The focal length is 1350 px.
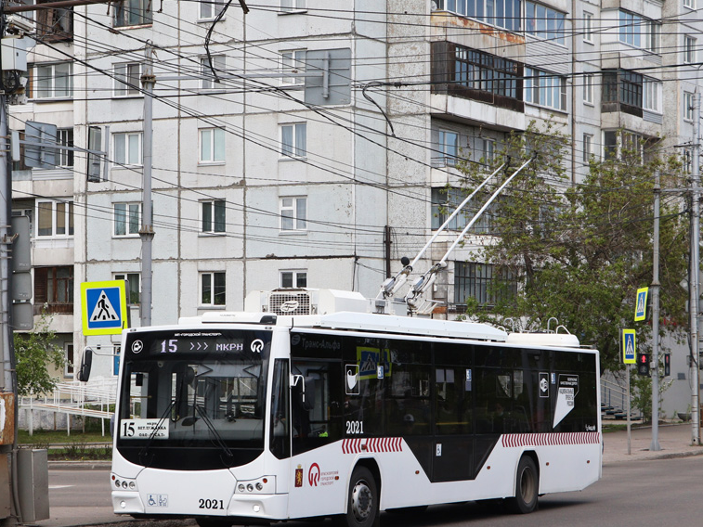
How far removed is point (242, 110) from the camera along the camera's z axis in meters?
51.0

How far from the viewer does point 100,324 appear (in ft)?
67.0

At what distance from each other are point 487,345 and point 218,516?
20.5ft

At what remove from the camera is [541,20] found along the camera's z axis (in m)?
53.2

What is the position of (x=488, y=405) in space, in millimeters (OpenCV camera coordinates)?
(2035, 2113, 20118)

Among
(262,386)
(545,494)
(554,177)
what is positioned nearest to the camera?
(262,386)

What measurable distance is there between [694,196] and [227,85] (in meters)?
19.5

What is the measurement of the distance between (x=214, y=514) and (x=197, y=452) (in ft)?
2.43

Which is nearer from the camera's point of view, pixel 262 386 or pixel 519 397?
pixel 262 386

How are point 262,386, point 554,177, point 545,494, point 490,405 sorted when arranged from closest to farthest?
point 262,386
point 490,405
point 545,494
point 554,177

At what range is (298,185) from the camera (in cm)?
4966

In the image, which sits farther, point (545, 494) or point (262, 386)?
point (545, 494)

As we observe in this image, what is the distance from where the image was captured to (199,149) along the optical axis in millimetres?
51625

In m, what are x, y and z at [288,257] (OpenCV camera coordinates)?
(-2.34, -0.22, 50.05)

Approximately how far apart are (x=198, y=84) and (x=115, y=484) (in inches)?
1480

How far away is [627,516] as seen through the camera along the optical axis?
19870 millimetres

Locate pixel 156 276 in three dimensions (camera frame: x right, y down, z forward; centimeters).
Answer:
(-761, 49, 5263)

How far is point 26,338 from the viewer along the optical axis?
1785 inches

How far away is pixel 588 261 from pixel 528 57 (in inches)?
376

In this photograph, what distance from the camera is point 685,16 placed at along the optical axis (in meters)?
64.4

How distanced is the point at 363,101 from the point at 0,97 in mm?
32634

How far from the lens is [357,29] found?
160ft
